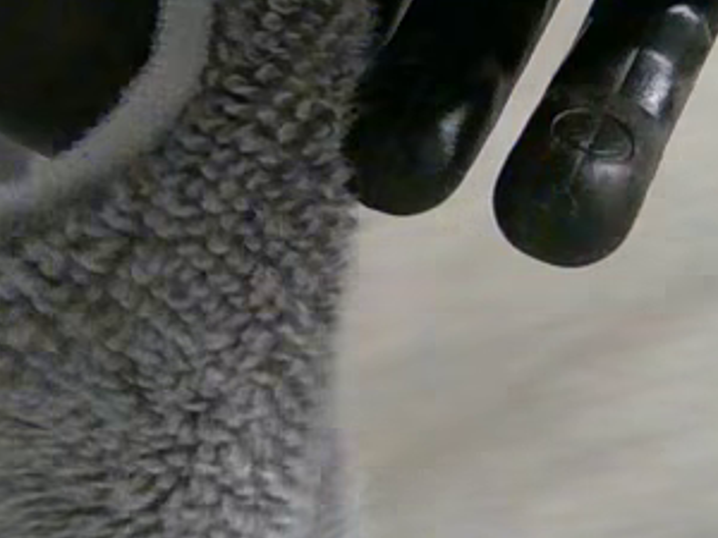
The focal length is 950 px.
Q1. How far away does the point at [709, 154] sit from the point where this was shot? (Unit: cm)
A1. 62.5 cm

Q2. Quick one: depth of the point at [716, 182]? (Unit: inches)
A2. 24.3 in

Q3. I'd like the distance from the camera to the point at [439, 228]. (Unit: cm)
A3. 64.3 cm

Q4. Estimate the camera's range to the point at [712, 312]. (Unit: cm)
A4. 59.0 cm

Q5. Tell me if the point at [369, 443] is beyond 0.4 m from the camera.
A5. yes

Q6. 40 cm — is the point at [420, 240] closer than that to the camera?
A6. no

